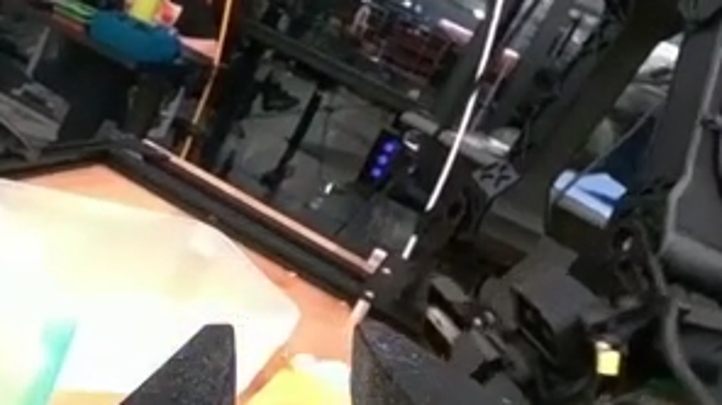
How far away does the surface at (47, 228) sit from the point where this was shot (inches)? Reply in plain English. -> The z-distance from the camera to the surface at (47, 228) is 18.9 inches.
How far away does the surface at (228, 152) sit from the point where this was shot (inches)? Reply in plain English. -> The z-distance from the camera to the surface at (228, 152) is 142.8 inches.
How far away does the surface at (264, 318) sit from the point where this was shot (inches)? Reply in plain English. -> The z-distance from the camera to the surface at (264, 318) is 19.0 inches.
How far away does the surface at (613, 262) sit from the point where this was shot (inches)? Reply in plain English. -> The z-distance from the camera to the surface at (613, 262) is 22.6 inches.
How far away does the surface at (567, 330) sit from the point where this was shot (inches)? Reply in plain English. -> The z-distance from the camera to the surface at (567, 330) is 20.0 inches.
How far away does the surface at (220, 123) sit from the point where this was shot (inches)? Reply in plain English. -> The z-distance from the camera to the surface at (220, 123) is 142.0 inches.
